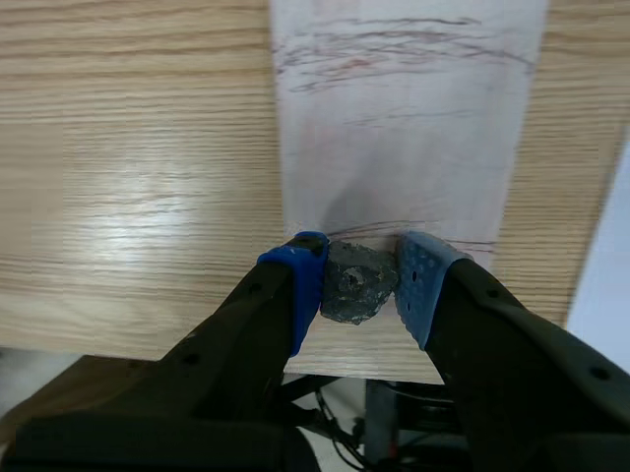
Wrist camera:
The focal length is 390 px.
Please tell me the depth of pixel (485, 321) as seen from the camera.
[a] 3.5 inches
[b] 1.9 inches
a
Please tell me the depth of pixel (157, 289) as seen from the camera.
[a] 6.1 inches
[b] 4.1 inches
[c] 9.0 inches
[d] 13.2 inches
a
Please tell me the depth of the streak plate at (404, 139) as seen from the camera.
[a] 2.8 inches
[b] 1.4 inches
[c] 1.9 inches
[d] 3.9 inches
d
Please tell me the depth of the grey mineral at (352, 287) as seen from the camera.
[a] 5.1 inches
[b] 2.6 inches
a
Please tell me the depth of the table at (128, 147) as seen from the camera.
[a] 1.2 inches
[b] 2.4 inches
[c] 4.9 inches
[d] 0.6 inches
c
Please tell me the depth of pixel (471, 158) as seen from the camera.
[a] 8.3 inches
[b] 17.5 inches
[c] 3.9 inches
c
